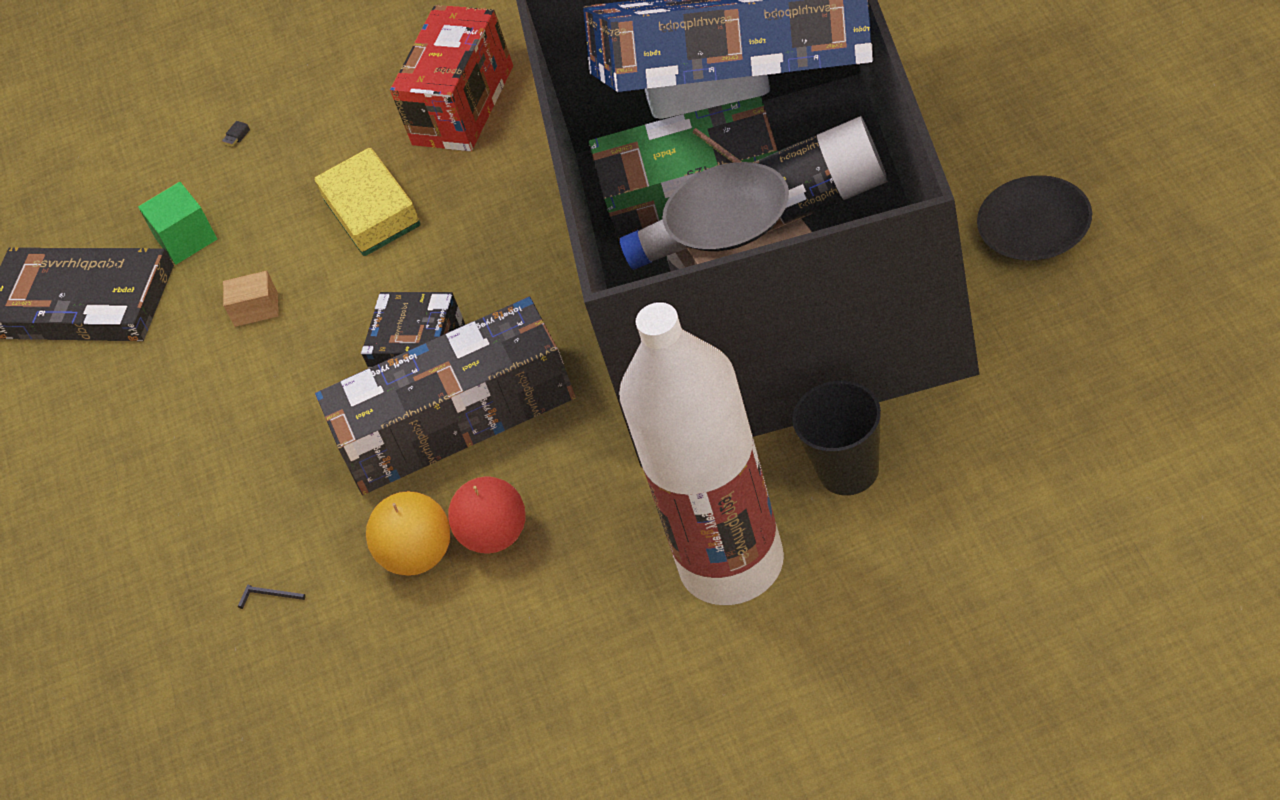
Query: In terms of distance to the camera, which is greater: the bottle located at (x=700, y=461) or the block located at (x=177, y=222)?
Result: the block
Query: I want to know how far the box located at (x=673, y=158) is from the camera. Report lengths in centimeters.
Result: ~206 centimetres
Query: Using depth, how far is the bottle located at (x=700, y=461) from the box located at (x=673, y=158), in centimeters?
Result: ~44 centimetres
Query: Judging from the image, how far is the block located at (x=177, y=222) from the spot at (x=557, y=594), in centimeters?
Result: ~59 centimetres
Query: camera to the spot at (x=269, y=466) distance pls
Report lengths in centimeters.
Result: ~206 centimetres
